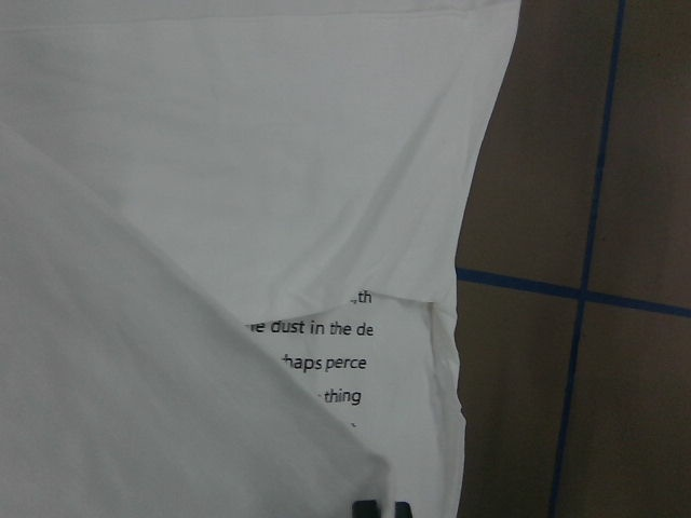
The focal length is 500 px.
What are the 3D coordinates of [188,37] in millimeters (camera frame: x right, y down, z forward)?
(-87, -124, 276)

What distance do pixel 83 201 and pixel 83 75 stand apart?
0.069 meters

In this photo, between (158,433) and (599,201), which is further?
(599,201)

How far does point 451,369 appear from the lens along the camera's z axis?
0.361m

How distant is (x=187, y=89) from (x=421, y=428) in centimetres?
26.6

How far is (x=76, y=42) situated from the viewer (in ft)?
0.812

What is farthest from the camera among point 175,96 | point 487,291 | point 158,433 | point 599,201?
point 599,201

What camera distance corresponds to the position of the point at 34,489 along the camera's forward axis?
0.706 ft

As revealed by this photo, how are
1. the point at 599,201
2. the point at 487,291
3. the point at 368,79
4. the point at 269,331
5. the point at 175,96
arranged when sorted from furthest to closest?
the point at 599,201
the point at 487,291
the point at 368,79
the point at 269,331
the point at 175,96

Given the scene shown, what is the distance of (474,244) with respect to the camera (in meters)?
0.400

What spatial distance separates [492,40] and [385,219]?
181 mm

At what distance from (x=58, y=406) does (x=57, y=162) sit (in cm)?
11.5

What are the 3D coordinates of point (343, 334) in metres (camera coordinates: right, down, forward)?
(-0.001, 0.046, 0.320)

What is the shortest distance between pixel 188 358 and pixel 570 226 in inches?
14.78

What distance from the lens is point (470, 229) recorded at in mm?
398

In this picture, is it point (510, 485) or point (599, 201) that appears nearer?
point (510, 485)

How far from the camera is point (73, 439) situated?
0.222 m

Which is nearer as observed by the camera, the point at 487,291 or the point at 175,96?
the point at 175,96

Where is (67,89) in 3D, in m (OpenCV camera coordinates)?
(-0.137, -0.085, 0.247)

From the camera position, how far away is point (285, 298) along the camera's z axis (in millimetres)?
300

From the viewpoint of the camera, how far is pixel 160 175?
26.9 centimetres

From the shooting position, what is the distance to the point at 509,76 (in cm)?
42.1

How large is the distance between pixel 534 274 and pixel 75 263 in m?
0.358
